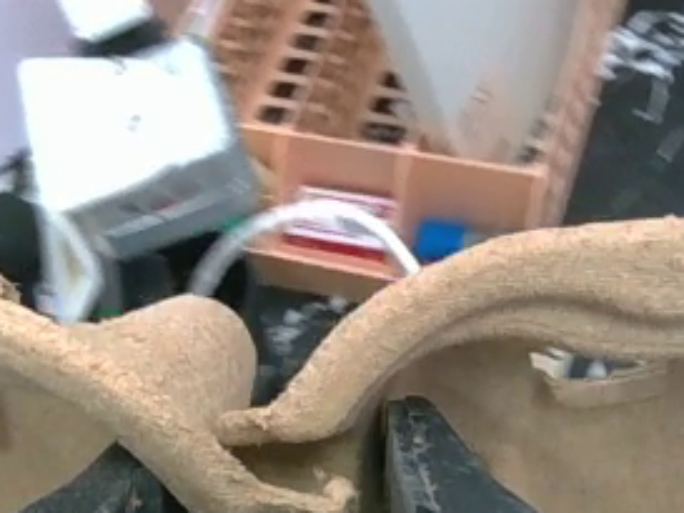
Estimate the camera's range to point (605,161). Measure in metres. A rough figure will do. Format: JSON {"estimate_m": 0.73}
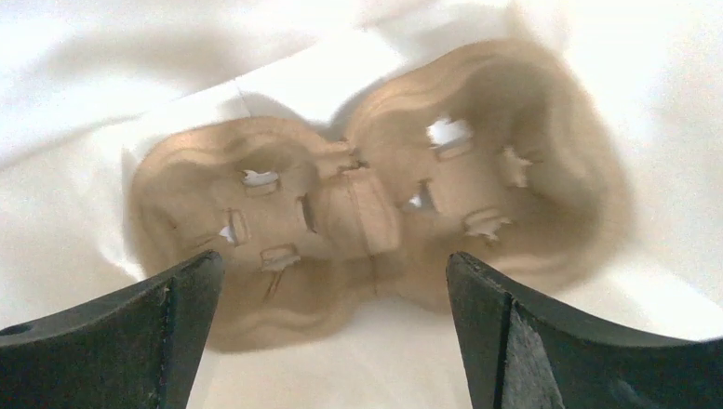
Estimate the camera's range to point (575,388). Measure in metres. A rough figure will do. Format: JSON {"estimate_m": 0.07}
